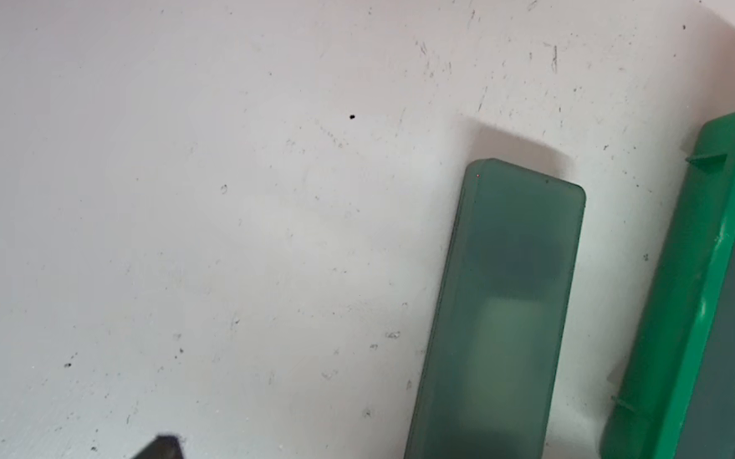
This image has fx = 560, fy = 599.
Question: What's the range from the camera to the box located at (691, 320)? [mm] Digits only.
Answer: 283

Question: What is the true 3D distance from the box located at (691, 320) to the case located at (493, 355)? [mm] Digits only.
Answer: 107

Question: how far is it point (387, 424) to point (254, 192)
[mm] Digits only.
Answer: 134

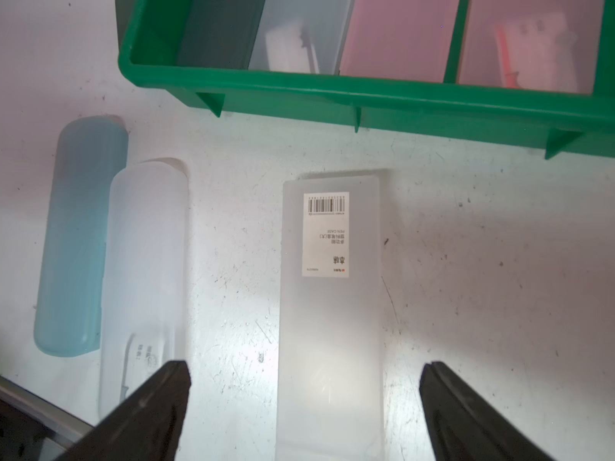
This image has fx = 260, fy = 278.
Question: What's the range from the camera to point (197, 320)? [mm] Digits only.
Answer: 221

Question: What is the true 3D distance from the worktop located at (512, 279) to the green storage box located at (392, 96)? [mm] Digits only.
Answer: 140

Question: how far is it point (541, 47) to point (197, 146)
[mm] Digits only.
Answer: 272

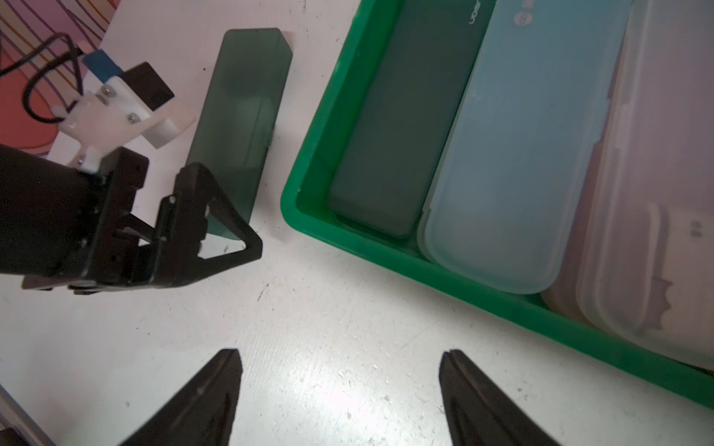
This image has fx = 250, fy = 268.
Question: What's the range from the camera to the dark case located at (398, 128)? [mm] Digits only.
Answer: 191

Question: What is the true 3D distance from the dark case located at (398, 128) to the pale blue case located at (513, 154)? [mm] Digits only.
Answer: 80

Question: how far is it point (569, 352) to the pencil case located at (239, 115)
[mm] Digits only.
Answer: 317

